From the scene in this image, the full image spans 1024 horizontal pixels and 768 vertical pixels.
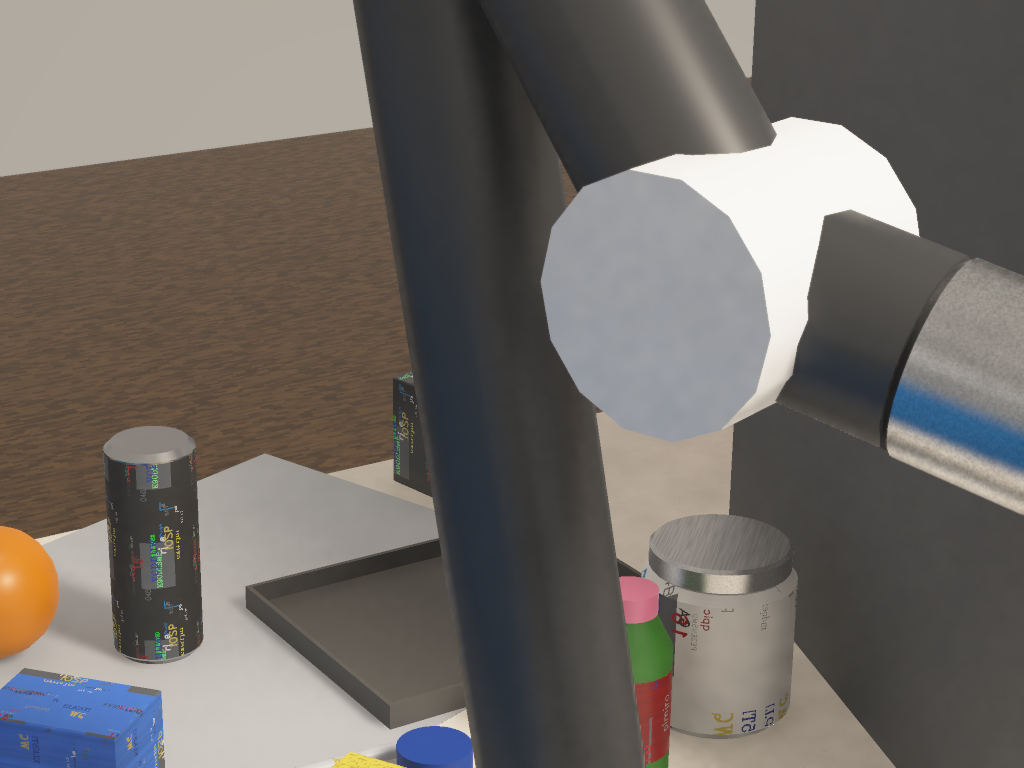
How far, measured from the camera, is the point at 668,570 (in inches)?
46.52

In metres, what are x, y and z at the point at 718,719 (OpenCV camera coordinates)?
(0.114, 0.185, 1.193)

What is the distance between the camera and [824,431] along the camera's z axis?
124.4cm

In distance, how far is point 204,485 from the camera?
1533mm

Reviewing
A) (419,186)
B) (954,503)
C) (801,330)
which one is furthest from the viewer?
(954,503)

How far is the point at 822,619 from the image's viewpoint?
1268 mm

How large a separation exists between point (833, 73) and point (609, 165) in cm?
53.0

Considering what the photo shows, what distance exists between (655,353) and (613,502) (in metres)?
0.843

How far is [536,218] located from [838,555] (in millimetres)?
509

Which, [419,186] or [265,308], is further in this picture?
[265,308]

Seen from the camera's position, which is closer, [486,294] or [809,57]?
[486,294]

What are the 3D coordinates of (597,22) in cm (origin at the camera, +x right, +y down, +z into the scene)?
(2.8, -11.6, 69.5)

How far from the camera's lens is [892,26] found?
1111 millimetres

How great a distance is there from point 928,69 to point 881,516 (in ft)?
0.816

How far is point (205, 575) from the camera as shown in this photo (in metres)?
1.394

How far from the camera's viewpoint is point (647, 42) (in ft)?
2.270

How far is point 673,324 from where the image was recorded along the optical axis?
2.197ft
